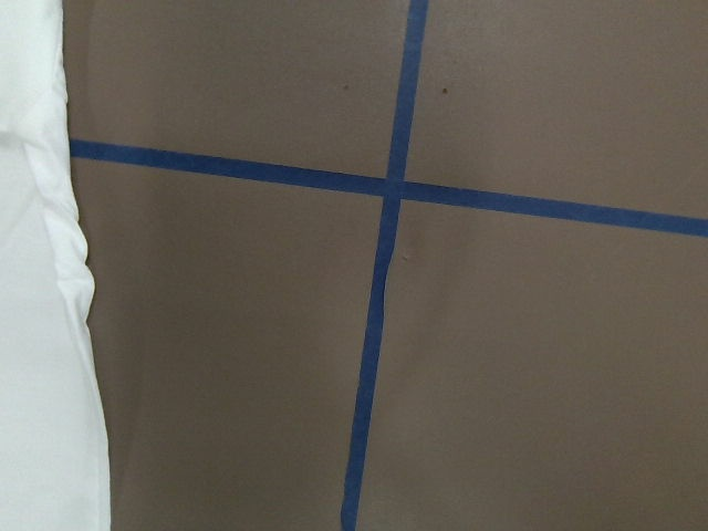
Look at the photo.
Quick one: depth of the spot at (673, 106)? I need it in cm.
28.6 centimeters, roughly.
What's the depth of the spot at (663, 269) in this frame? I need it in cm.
The depth is 29.3 centimeters.
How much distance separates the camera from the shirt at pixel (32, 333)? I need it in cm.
It's about 28.5 centimeters away.
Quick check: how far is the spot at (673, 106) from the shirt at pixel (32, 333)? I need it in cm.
About 38.0 centimeters.
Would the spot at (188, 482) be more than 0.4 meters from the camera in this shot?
no
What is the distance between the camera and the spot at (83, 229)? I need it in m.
Roughly 0.285 meters.
